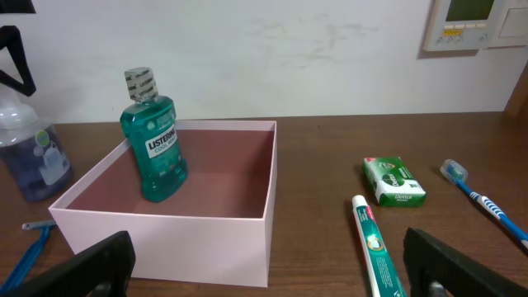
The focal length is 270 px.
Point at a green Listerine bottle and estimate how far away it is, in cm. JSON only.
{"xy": [147, 120], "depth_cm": 31.6}
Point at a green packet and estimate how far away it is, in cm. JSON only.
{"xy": [398, 190], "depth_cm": 34.0}
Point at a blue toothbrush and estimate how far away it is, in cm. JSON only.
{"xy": [454, 172], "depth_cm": 39.0}
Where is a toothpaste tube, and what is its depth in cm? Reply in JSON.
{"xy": [385, 284], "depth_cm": 24.2}
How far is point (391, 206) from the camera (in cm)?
35.2
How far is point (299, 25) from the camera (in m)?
0.533
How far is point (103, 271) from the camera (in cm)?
7.9
